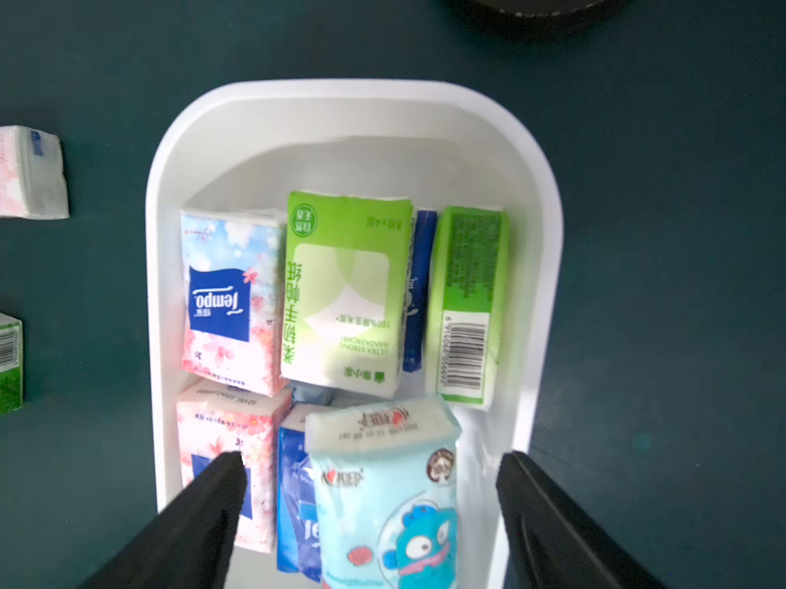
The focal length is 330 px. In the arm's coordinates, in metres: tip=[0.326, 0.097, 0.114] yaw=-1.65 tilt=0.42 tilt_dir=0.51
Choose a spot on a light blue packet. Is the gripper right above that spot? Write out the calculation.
Light blue packet: at (386, 499)
Where the gripper would land: (393, 422)
Gap right in the picture ~ 0.000 m
Gap up in the picture ~ -0.022 m
Picture right, in the arm's axes = (cos(yaw), sin(yaw)) = (cos(-1.65), sin(-1.65)) = (-0.079, -0.997)
Picture up, in the arm's axes = (-sin(yaw), cos(yaw)) = (0.997, -0.079)
Move = gap right * picture right + gap up * picture up = 0.000 * (-0.079, -0.997) + (-0.022) * (0.997, -0.079) = (-0.022, 0.002) m
Goal = tip + move = (0.326, 0.097) + (-0.022, 0.002) = (0.304, 0.099) m
Distance to move = sqrt((-0.022)**2 + 0.002**2) = 0.022 m
Lined up (within 0.02 m)? 0.022 >= 0.02, so no
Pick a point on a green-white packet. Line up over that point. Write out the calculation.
Green-white packet: at (347, 290)
Where the gripper would land: (393, 422)
Gap right in the picture ~ -0.022 m
Gap up in the picture ~ 0.045 m
Picture right, in the arm's axes = (cos(yaw), sin(yaw)) = (cos(-1.65), sin(-1.65)) = (-0.079, -0.997)
Picture up, in the arm's axes = (-sin(yaw), cos(yaw)) = (0.997, -0.079)
Move = gap right * picture right + gap up * picture up = -0.022 * (-0.079, -0.997) + 0.045 * (0.997, -0.079) = (0.047, 0.018) m
Goal = tip + move = (0.326, 0.097) + (0.047, 0.018) = (0.373, 0.115) m
Distance to move = sqrt(0.047**2 + 0.018**2) = 0.050 m
Lined up to begin with (within 0.02 m)? 0.050 >= 0.02, so no
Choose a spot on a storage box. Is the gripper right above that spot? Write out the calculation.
Storage box: at (342, 96)
Where the gripper would land: (393, 422)
Gap right in the picture ~ -0.023 m
Gap up in the picture ~ 0.115 m
Picture right, in the arm's axes = (cos(yaw), sin(yaw)) = (cos(-1.65), sin(-1.65)) = (-0.079, -0.997)
Picture up, in the arm's axes = (-sin(yaw), cos(yaw)) = (0.997, -0.079)
Move = gap right * picture right + gap up * picture up = -0.023 * (-0.079, -0.997) + 0.115 * (0.997, -0.079) = (0.116, 0.014) m
Goal = tip + move = (0.326, 0.097) + (0.116, 0.014) = (0.442, 0.111) m
Distance to move = sqrt(0.116**2 + 0.014**2) = 0.117 m
Lined up (within 0.02 m)? 0.117 >= 0.02, so no
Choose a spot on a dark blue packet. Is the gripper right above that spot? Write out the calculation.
Dark blue packet: at (421, 285)
Where the gripper would land: (393, 422)
Gap right in the picture ~ 0.007 m
Gap up in the picture ~ 0.046 m
Picture right, in the arm's axes = (cos(yaw), sin(yaw)) = (cos(-1.65), sin(-1.65)) = (-0.079, -0.997)
Picture up, in the arm's axes = (-sin(yaw), cos(yaw)) = (0.997, -0.079)
Move = gap right * picture right + gap up * picture up = 0.007 * (-0.079, -0.997) + 0.046 * (0.997, -0.079) = (0.045, -0.011) m
Goal = tip + move = (0.326, 0.097) + (0.045, -0.011) = (0.371, 0.086) m
Distance to move = sqrt(0.045**2 + (-0.011)**2) = 0.046 m
Lined up (within 0.02 m)? 0.046 >= 0.02, so no
